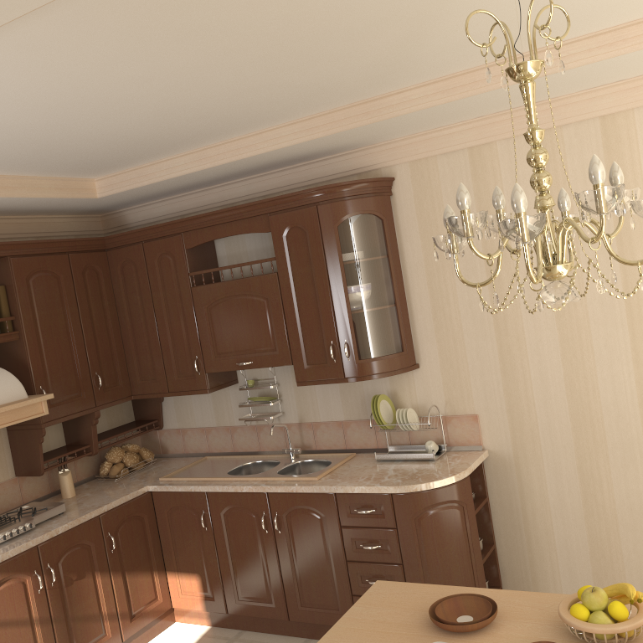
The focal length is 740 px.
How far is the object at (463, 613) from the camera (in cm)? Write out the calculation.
Edges: (428, 612), (497, 612)
Actual size ≈ 20.5 cm
Size in pixels = 497 - 428 = 69 px
Distance = focal length * actual size / size in pixels = 740 * 20.5 / 69 = 219.9 cm
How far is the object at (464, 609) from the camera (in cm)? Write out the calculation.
Edges: (434, 608), (492, 608)
Actual size ≈ 17.4 cm
Size in pixels = 492 - 434 = 58 px
Distance = focal length * actual size / size in pixels = 740 * 17.4 / 58 = 222.0 cm
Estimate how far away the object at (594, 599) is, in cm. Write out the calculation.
Edges: (581, 599), (608, 599)
Actual size ≈ 7.5 cm
Size in pixels = 608 - 581 = 27 px
Distance = focal length * actual size / size in pixels = 740 * 7.5 / 27 = 205.6 cm
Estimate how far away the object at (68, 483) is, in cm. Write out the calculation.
Edges: (64, 468), (69, 498)
Actual size ≈ 18.1 cm
Size in pixels = sqrt((69 - 64)^2 + (498 - 468)^2) = 30 px
Distance = focal length * actual size / size in pixels = 740 * 18.1 / 30 = 446.5 cm
